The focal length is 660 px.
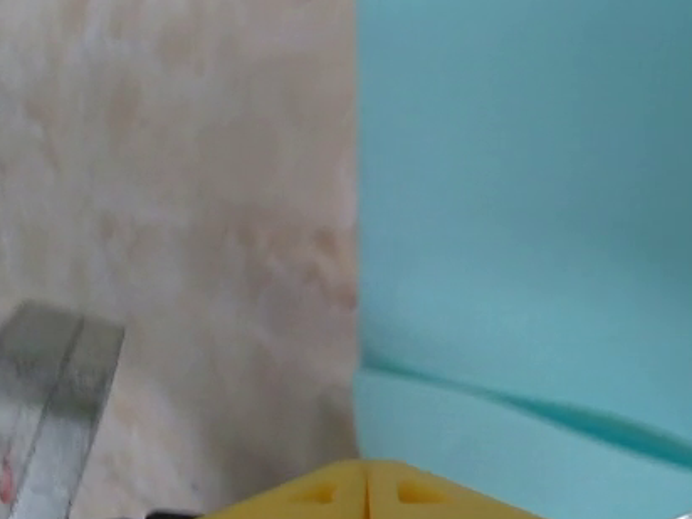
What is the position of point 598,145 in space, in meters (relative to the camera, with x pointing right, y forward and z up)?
(0.049, 0.127, 0.022)

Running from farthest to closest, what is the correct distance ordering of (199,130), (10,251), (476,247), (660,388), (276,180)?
(10,251), (199,130), (276,180), (476,247), (660,388)

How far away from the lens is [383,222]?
16.7 cm

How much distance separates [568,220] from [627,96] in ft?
0.087

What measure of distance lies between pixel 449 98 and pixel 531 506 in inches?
3.67

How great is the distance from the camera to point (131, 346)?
265mm

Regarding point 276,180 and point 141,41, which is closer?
point 276,180

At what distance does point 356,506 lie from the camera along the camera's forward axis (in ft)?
0.248

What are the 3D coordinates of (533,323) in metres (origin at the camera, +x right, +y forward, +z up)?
(0.040, 0.141, -0.014)

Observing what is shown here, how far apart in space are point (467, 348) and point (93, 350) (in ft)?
0.266

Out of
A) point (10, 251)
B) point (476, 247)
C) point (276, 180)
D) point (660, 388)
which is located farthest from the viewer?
point (10, 251)

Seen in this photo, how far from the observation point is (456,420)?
0.158 meters

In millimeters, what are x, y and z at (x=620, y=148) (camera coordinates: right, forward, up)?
(53, 124, 21)

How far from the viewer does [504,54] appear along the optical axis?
0.455 feet

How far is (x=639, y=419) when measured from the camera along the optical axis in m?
0.127

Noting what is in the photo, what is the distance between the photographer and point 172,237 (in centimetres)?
23.6

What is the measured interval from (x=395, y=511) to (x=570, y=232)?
0.258ft

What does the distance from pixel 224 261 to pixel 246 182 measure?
2.8 cm

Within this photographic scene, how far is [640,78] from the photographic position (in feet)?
0.393

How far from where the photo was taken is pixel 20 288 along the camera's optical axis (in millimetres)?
341

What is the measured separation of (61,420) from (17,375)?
0.011 m

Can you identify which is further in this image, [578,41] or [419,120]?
[419,120]

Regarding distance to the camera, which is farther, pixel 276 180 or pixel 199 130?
pixel 199 130
